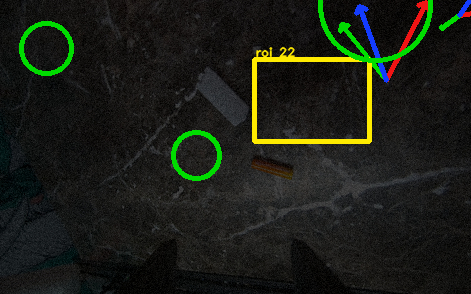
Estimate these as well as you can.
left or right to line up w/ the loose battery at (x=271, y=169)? From what I can see, right.
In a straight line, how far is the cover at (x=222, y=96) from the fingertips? Roughly 130mm.
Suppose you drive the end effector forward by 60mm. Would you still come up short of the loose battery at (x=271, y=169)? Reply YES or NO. YES
